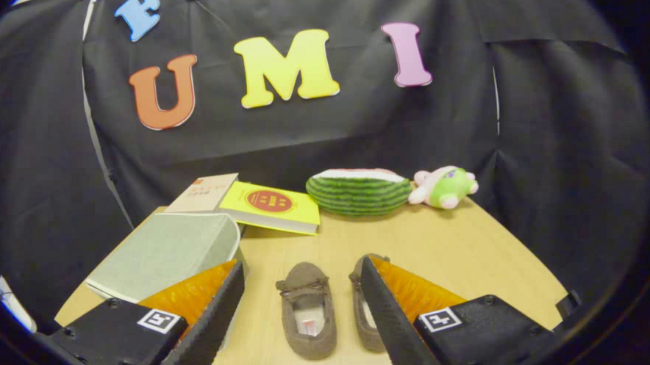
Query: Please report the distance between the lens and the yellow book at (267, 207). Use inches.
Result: I'd say 25.2 in.
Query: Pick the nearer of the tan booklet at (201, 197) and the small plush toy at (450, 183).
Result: Closer: the small plush toy
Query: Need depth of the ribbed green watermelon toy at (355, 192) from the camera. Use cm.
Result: Close to 61.8 cm.
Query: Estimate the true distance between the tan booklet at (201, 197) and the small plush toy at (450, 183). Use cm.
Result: 68.1 cm
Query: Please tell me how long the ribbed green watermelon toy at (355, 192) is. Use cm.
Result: 29.5 cm, roughly.
